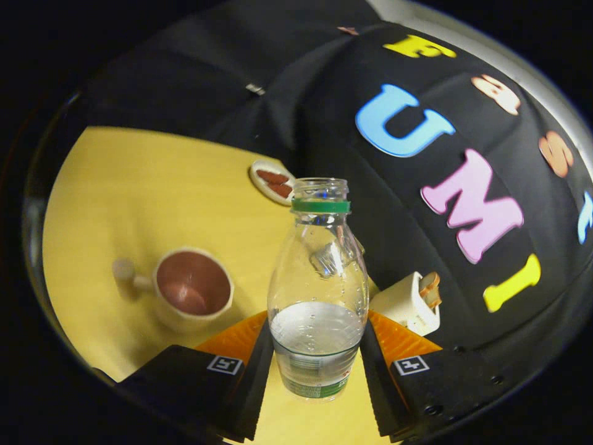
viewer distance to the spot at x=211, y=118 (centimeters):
81.1
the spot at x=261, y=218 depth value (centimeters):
48.3
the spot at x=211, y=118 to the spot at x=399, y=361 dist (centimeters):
110.5
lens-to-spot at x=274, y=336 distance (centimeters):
10.3
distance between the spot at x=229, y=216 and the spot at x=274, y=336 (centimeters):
36.2
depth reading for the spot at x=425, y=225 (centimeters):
55.7
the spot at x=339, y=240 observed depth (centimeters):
9.9
